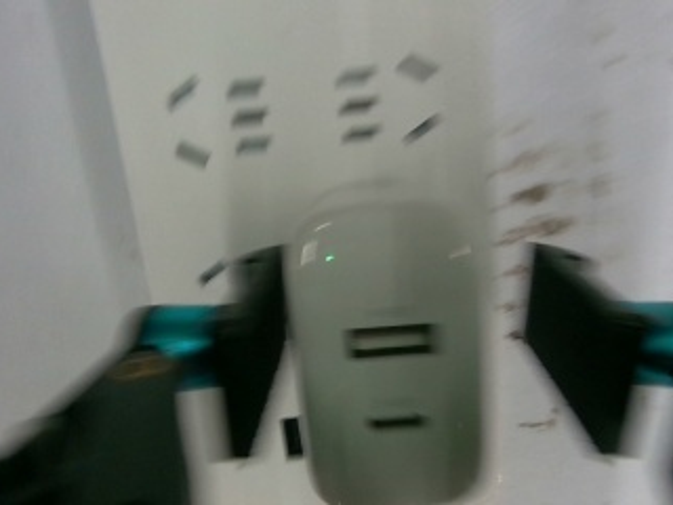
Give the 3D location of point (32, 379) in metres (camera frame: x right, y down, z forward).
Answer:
(-0.097, 0.041, 0.151)

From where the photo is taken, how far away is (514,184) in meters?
0.14

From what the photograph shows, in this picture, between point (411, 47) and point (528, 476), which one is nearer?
point (411, 47)

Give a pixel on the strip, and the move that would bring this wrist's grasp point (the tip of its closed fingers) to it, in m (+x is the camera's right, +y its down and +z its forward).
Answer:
[358,106], offset (-0.009, -0.040, -0.006)

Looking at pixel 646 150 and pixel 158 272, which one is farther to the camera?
pixel 646 150

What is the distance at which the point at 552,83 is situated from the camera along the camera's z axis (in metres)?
0.13

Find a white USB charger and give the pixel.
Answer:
(388,348)

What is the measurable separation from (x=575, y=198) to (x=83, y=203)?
149 millimetres

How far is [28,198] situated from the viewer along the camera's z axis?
13.9 centimetres

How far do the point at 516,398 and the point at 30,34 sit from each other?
0.18 meters

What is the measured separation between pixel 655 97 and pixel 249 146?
4.73 inches

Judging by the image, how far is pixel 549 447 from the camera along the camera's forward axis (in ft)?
0.51

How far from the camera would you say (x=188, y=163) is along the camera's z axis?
0.356 ft

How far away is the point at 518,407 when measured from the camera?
0.497 ft

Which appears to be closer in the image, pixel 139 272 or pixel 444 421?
pixel 444 421

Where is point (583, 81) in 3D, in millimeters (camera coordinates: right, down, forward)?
(73, -51, 131)

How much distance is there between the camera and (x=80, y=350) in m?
0.15

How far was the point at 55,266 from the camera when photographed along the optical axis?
14.3cm
